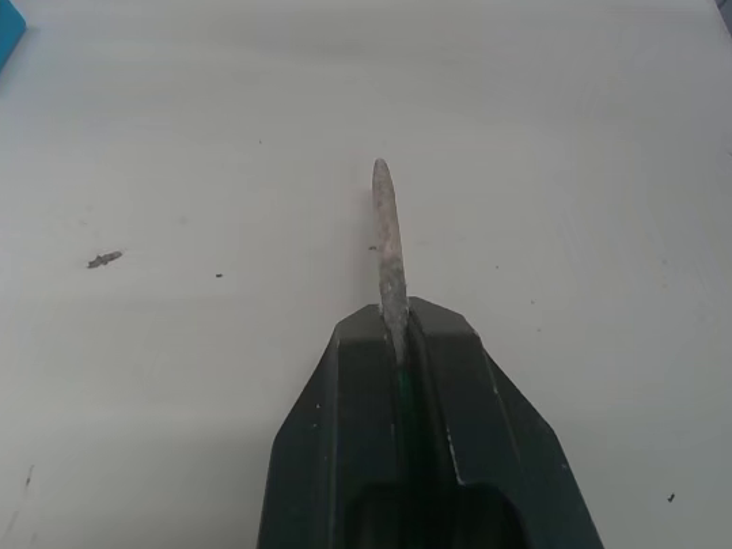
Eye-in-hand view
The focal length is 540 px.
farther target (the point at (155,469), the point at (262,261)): The point at (262,261).
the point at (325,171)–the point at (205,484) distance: 7.3 centimetres.
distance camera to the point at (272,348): 10.7 centimetres.
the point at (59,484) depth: 9.4 centimetres.
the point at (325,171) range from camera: 12.8 centimetres.
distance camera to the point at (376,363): 7.4 centimetres.
